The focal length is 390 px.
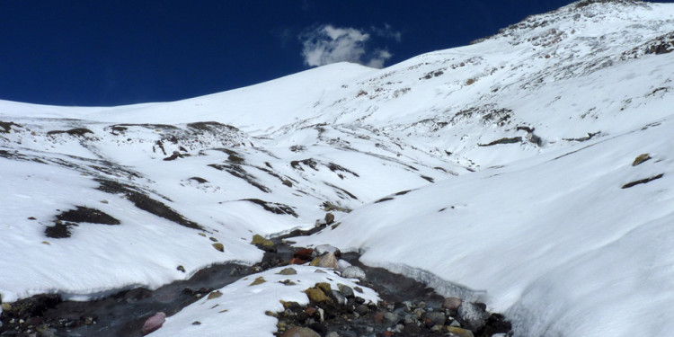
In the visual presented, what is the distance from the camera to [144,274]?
11.3 m

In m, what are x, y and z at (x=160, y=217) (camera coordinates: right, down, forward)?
(-7.57, 2.12, 16.53)

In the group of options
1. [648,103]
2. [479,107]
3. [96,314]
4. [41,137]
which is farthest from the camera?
[479,107]

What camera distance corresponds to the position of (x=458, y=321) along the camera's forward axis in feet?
26.7

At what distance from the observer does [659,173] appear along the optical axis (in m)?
9.97

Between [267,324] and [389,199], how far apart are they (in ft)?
40.6

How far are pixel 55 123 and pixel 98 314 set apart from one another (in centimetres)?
5261

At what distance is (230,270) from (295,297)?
572 centimetres

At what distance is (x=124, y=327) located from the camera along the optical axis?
874 centimetres

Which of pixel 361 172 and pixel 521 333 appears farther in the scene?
pixel 361 172

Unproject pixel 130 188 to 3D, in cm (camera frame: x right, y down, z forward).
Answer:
(-1049, 101, 1962)

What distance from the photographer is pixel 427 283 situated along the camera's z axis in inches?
415

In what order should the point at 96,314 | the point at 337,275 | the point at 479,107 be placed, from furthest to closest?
1. the point at 479,107
2. the point at 337,275
3. the point at 96,314

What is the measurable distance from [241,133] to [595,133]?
49.0 metres

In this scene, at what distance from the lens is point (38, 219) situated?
1190 cm

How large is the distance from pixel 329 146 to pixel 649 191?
143 feet

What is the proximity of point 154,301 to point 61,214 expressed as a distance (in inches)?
212

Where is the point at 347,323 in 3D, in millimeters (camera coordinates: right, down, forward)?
(226, 3401, 8438)

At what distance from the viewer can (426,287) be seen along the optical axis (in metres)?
10.4

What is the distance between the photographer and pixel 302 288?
946cm

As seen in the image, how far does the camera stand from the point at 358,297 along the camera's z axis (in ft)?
31.6

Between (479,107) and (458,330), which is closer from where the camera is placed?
(458,330)

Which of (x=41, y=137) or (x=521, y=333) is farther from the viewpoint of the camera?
(x=41, y=137)
